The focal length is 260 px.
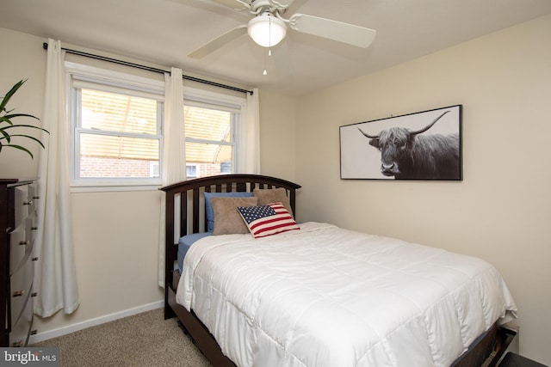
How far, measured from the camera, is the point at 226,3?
4.41 feet

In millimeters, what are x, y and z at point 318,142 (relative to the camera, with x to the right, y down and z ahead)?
(571, -543, 3455)

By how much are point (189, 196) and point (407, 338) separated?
7.70 ft

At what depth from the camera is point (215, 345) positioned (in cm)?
158

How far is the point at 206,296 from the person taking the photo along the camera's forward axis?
5.60 ft

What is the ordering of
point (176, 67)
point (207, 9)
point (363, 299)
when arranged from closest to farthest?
point (363, 299) → point (207, 9) → point (176, 67)

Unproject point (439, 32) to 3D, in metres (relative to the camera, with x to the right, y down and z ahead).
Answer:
(1.26, -1.16, 2.02)

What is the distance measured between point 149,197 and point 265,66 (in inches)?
69.2

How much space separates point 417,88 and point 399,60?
1.09 feet

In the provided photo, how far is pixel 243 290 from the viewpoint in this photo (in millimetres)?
1401

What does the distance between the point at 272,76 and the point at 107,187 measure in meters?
2.02

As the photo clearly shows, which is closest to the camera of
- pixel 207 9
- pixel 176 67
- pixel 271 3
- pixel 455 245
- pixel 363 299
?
pixel 363 299

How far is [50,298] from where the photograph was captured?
6.78 ft

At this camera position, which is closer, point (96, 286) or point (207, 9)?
point (207, 9)

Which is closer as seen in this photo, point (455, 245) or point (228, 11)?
point (228, 11)

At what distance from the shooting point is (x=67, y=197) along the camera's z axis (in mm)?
2139

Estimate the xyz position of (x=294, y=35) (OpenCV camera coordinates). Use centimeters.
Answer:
(15, -117, 209)

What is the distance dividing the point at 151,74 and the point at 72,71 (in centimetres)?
63

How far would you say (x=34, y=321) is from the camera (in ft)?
6.84

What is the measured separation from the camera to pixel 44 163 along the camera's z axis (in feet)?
6.72

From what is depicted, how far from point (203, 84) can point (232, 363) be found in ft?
8.56

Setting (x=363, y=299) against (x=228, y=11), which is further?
(x=228, y=11)

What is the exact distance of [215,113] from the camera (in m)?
3.14
